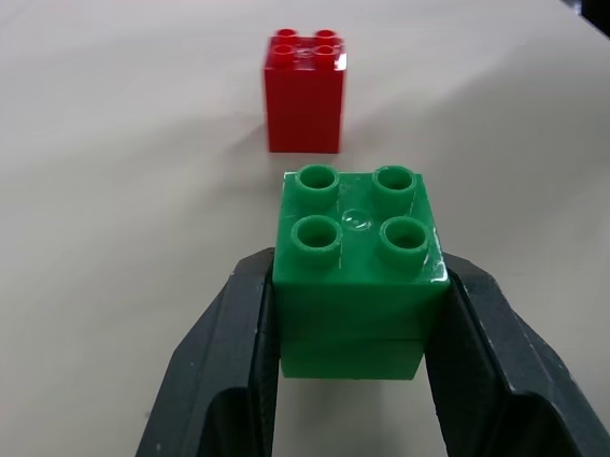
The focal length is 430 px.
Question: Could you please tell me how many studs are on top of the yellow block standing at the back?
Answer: That block is red, with four studs

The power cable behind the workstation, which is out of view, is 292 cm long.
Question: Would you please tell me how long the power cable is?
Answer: 292 cm

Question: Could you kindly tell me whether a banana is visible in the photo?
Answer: No, there is no banana

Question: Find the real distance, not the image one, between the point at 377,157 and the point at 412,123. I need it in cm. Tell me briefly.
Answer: Roughly 3.2cm.

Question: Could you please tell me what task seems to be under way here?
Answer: Picking up and moving toy blocks

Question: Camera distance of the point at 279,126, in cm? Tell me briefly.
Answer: Close to 18.4cm.

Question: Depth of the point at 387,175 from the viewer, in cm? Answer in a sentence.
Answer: The depth is 9.4cm.

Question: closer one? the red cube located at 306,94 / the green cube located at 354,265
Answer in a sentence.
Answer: I'd say the green cube.

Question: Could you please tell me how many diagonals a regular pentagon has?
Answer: A regular pentagon has five diagonals.

